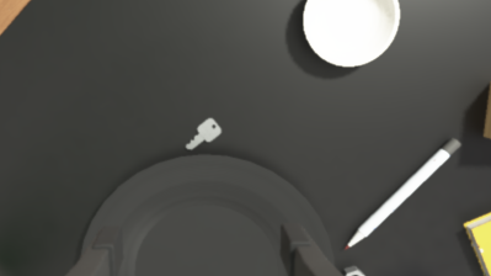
[request] Is 200 millimetres more than the distance from the fingertips to the nut? Answer yes or no.
[reply] No.
[request] To get the tool pointing straight at the plate at pixel <206, 274>, which way do I go and by how much? Answer in mm. Count right and down as positive.
[reply] (7, 148)
[request] What movement along the gripper's own three axes takes its tips to the bowl at pixel <351, 17>? Answer in mm. Count right and down and forward as positive.
[reply] (139, -108, 238)
